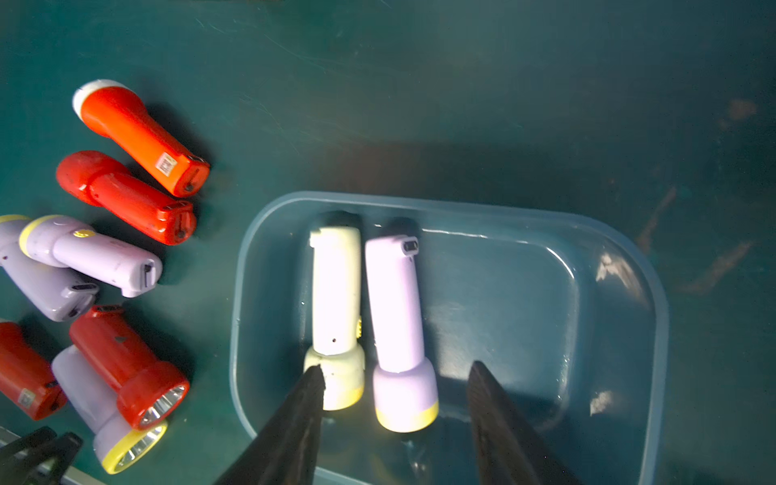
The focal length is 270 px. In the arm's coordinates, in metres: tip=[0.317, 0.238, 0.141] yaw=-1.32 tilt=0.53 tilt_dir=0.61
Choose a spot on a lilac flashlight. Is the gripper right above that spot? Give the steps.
Lilac flashlight: pixel (395, 302)
Spot straight below the gripper: (417, 312)
Gap right in the picture ≈ -0.014 m
Gap up in the picture ≈ 0.009 m
Picture right, in the arm's axes = (cos(yaw), sin(yaw)) = (cos(-1.32), sin(-1.32)) = (0.248, -0.969)
Picture up, in the arm's axes = (-sin(yaw), cos(yaw)) = (0.969, 0.248)
Move = gap right × picture right + gap up × picture up = -0.014 × (0.248, -0.969) + 0.009 × (0.969, 0.248) = (0.005, 0.016) m
Goal = tip + move = (0.317, 0.238) + (0.005, 0.016) = (0.322, 0.254) m
Distance to move = √(0.005² + 0.016²) = 0.017 m
Lined up (within 0.02 m)? 0.017 < 0.02, so yes
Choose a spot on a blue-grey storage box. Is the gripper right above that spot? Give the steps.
Blue-grey storage box: pixel (655, 294)
Spot straight below the gripper: (417, 312)
Gap right in the picture ≈ 0.121 m
Gap up in the picture ≈ 0.024 m
Picture right, in the arm's axes = (cos(yaw), sin(yaw)) = (cos(-1.32), sin(-1.32)) = (0.248, -0.969)
Picture up, in the arm's axes = (-sin(yaw), cos(yaw)) = (0.969, 0.248)
Move = gap right × picture right + gap up × picture up = 0.121 × (0.248, -0.969) + 0.024 × (0.969, 0.248) = (0.053, -0.111) m
Goal = tip + move = (0.317, 0.238) + (0.053, -0.111) = (0.370, 0.127) m
Distance to move = √(0.053² + (-0.111)²) = 0.123 m
Lined up (within 0.02 m)? 0.123 ≥ 0.02, so no
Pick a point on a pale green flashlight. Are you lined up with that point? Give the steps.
Pale green flashlight: pixel (338, 294)
Spot straight below the gripper: (417, 312)
Gap right in the picture ≈ -0.058 m
Gap up in the picture ≈ 0.012 m
Picture right, in the arm's axes = (cos(yaw), sin(yaw)) = (cos(-1.32), sin(-1.32)) = (0.248, -0.969)
Picture up, in the arm's axes = (-sin(yaw), cos(yaw)) = (0.969, 0.248)
Move = gap right × picture right + gap up × picture up = -0.058 × (0.248, -0.969) + 0.012 × (0.969, 0.248) = (-0.003, 0.059) m
Goal = tip + move = (0.317, 0.238) + (-0.003, 0.059) = (0.314, 0.297) m
Distance to move = √((-0.003)² + 0.059²) = 0.059 m
Lined up (within 0.02 m)? 0.059 ≥ 0.02, so no
